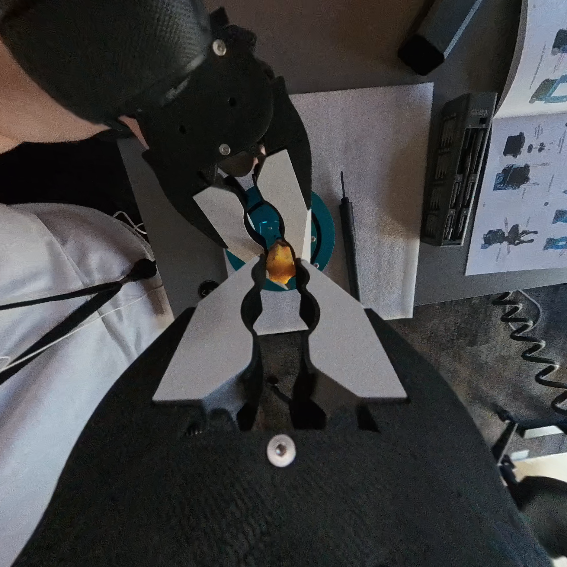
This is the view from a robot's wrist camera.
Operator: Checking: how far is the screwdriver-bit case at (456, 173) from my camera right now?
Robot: 289 mm
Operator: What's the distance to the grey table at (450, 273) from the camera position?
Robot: 376 mm
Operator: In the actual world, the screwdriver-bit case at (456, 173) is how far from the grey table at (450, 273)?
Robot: 155 mm
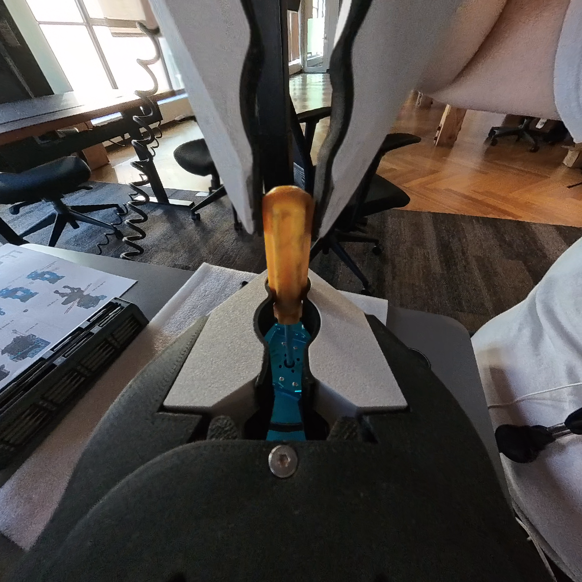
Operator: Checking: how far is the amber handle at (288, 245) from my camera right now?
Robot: 89 mm
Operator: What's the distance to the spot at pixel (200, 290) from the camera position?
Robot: 347 mm
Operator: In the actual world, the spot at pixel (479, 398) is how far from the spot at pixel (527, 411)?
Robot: 50 mm
